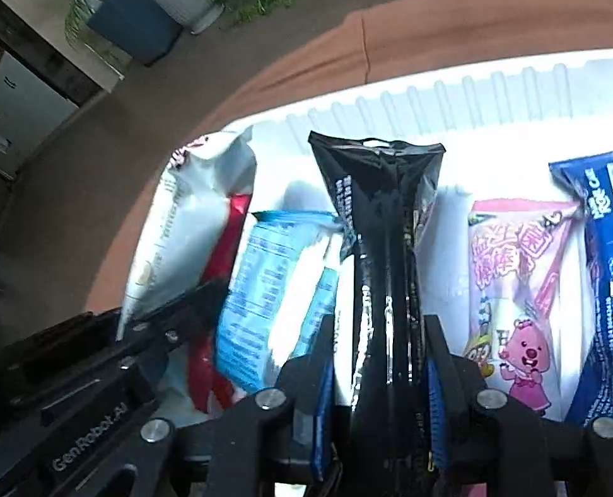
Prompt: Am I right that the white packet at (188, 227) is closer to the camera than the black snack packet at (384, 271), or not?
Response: no

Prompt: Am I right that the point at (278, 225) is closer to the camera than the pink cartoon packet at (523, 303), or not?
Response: no

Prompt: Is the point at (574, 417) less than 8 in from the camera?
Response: yes

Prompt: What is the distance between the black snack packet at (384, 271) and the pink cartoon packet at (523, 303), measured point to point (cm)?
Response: Straight line: 4.5 cm.

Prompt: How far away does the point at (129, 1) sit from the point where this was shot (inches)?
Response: I'd say 61.5 in.

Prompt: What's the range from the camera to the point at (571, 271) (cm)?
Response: About 10.7 cm.

